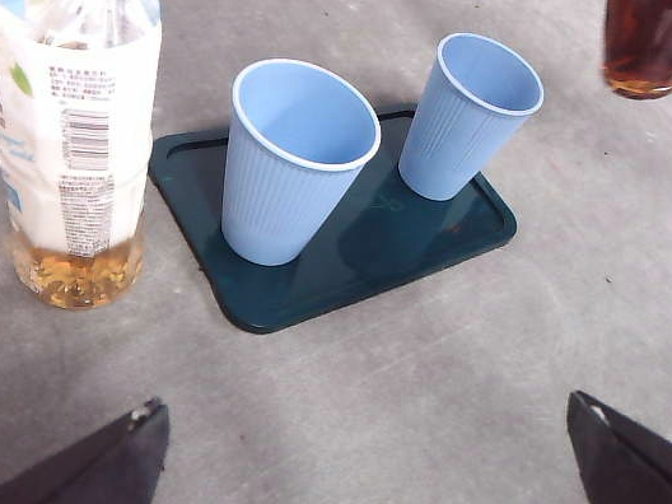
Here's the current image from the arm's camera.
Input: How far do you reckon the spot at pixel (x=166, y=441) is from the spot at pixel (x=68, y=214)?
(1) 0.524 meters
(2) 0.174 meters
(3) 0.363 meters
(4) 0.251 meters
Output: 2
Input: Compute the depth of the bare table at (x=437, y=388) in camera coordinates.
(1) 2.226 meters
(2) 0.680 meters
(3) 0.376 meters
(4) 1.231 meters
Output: 3
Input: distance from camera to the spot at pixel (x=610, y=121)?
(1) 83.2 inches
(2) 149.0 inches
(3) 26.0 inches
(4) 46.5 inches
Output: 3
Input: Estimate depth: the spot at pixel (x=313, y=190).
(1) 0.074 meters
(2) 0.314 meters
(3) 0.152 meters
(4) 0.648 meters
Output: 2
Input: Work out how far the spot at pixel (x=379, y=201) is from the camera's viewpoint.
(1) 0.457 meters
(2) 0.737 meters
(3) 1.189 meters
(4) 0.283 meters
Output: 1
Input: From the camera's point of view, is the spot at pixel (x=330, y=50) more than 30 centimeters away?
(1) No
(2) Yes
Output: 2
